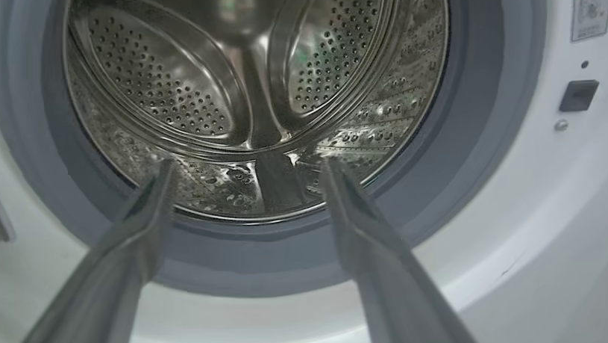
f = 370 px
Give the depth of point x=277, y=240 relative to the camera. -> 36.3 centimetres
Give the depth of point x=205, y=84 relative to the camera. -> 60.6 centimetres
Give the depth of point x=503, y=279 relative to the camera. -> 34.9 centimetres
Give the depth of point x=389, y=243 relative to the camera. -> 7.7 centimetres
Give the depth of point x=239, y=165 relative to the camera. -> 67.1 centimetres
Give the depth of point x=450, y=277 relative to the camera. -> 36.5 centimetres
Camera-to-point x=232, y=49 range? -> 57.8 centimetres
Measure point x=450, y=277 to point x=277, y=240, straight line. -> 16.4 centimetres
